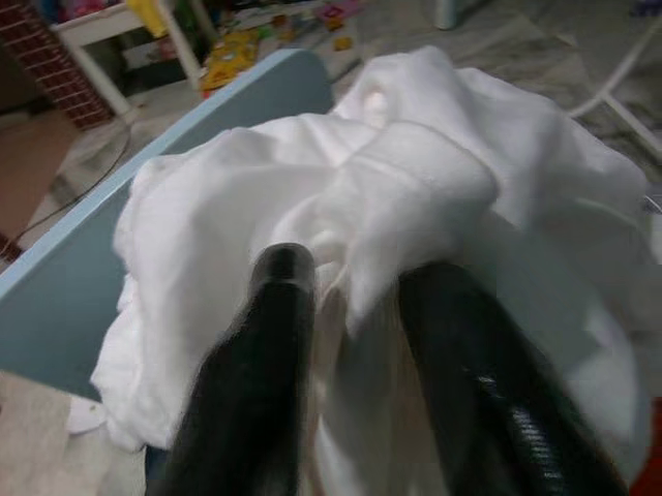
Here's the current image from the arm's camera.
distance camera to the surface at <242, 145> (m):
0.161
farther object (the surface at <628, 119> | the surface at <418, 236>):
surface at <628, 119>
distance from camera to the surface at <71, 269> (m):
0.289
